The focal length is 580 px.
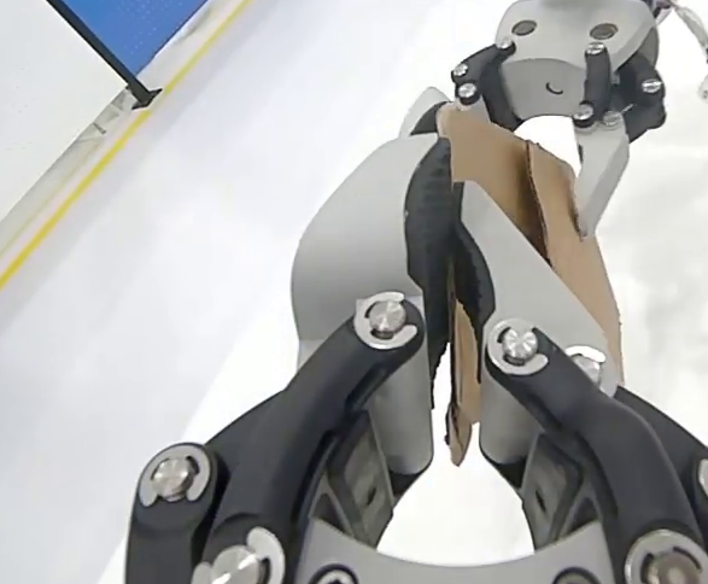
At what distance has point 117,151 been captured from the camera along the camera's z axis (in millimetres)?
2872

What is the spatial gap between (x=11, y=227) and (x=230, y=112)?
1151 mm

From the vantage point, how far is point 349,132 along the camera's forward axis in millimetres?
2040

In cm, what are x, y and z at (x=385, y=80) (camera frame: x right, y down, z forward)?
(11.0, -79.7, 212.0)

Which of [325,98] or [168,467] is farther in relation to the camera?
[325,98]

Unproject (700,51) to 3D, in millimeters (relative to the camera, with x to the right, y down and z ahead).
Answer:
(345, -237, 503)

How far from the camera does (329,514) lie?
80 mm

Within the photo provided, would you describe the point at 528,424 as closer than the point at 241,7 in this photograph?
Yes

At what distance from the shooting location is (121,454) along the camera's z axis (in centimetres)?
175.8

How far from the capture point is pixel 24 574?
1.701 metres

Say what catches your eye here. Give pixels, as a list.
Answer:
- cardboard (563, 233)

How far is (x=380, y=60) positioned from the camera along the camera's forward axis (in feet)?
7.271

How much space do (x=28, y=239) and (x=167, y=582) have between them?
308.2 cm

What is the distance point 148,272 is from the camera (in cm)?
216.9

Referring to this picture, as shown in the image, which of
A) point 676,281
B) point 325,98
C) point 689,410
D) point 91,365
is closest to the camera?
point 689,410

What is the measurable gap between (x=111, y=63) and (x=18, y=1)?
1.527 feet

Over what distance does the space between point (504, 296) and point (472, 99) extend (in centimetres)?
17.6

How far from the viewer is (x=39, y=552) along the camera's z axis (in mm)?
1721
